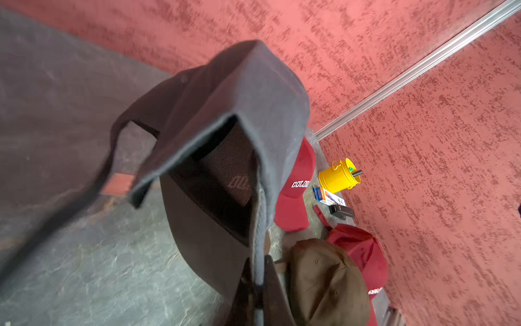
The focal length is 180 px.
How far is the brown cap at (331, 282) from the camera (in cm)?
35.0
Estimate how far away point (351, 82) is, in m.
0.66
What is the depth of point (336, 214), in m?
0.66
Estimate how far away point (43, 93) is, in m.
0.24
